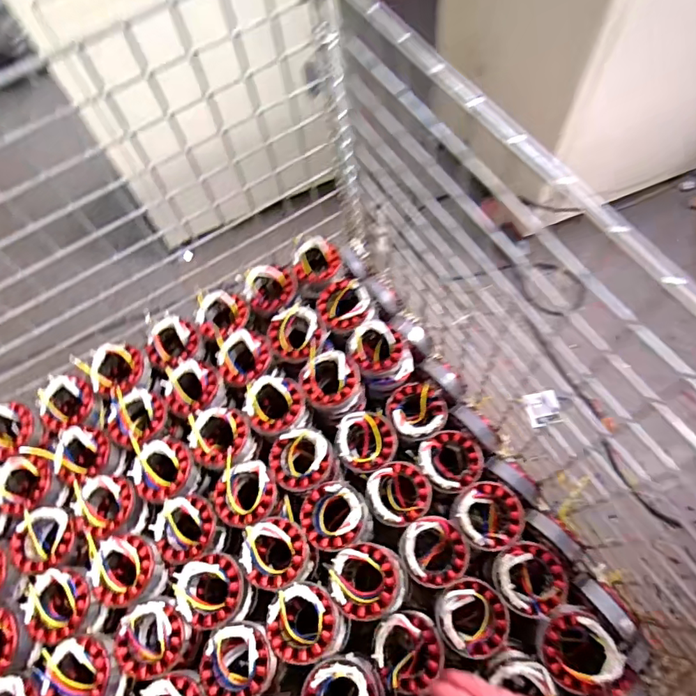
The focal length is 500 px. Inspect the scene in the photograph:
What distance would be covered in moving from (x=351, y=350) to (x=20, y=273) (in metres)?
0.44

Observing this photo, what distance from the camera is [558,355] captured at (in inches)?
18.31

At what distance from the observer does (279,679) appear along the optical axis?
62.3 centimetres

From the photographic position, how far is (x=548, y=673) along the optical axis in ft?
1.93

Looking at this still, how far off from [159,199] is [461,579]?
0.62 meters

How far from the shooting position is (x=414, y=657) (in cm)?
64.6

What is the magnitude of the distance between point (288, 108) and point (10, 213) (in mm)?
344

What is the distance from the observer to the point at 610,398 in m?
0.43

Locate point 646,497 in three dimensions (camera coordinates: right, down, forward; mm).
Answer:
(277, 139, 465)

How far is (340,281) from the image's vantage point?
0.82 metres

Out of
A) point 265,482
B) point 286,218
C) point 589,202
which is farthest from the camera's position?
point 286,218

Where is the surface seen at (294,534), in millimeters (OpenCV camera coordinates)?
(-71, 244, 656)

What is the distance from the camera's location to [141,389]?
74.6 centimetres

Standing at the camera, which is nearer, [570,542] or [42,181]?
[42,181]

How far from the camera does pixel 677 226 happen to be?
1266mm

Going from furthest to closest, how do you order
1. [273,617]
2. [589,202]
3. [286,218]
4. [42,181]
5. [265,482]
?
[286,218], [265,482], [273,617], [42,181], [589,202]

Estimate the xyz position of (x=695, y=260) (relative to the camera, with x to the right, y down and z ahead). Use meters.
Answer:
(0.837, -0.211, 1.206)

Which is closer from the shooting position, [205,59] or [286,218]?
[205,59]

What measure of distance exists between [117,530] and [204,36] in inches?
23.91

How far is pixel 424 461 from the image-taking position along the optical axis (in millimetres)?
713

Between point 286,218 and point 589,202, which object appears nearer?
point 589,202

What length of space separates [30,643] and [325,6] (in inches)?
33.24

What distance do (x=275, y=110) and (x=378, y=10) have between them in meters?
0.23
